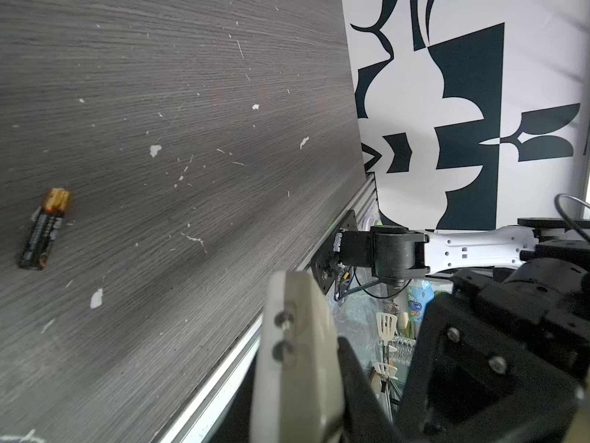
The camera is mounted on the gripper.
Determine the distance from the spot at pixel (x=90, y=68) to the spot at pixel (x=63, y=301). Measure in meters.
about 0.138 m
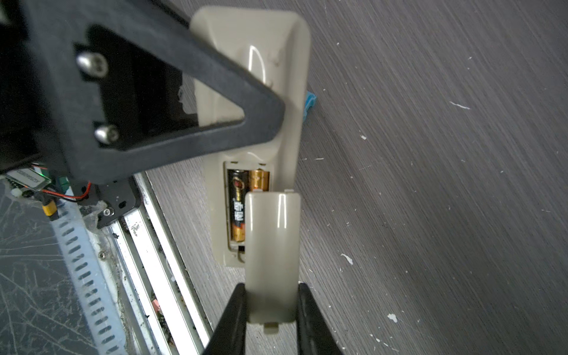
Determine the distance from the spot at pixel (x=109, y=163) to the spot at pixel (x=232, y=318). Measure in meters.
about 0.071 m
